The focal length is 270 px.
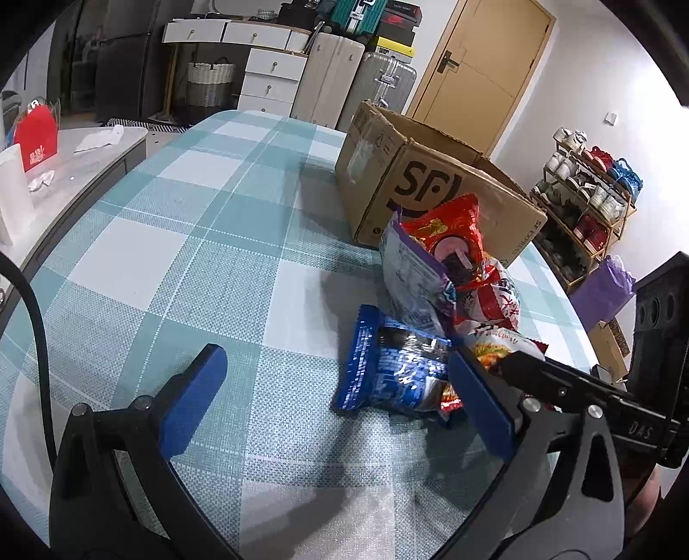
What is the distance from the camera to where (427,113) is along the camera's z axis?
7.875 feet

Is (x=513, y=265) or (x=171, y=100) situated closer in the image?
(x=513, y=265)

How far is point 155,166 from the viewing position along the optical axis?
0.267 m

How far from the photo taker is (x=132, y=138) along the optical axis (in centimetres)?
49.0

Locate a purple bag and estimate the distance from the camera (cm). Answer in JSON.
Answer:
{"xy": [409, 275], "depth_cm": 19.1}

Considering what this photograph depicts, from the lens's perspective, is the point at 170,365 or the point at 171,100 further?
the point at 171,100

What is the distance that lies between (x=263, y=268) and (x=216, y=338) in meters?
0.077

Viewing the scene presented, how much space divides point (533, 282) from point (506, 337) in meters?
0.332

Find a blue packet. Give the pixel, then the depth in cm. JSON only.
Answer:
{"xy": [387, 370], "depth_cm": 16.0}

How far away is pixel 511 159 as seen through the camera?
2.460 meters

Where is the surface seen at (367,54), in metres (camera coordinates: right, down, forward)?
(0.209, -1.577, 1.445)

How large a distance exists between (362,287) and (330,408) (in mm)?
117

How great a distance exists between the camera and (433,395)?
0.158 m

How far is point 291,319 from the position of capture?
19.4 cm

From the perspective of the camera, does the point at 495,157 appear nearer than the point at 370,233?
No

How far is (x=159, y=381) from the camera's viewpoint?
125mm

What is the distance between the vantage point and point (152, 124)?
1502 mm

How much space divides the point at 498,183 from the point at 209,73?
6.856 ft

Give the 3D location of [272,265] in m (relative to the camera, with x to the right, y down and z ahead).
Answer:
(-0.058, -0.005, 0.225)

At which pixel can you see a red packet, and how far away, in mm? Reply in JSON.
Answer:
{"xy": [452, 228], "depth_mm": 225}

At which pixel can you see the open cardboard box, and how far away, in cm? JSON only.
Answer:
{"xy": [426, 181], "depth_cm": 23.2}

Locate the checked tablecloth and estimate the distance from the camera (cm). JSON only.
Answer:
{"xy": [181, 241], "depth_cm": 20.6}
